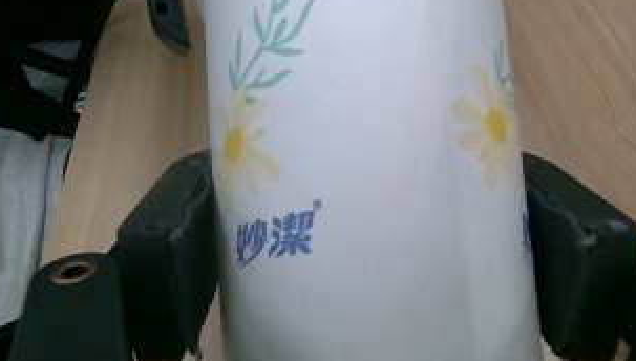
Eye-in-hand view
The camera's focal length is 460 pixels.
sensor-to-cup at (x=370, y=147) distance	2.6 in
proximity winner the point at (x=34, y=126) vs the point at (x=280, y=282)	The point at (x=280, y=282)
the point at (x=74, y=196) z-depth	10.4 in
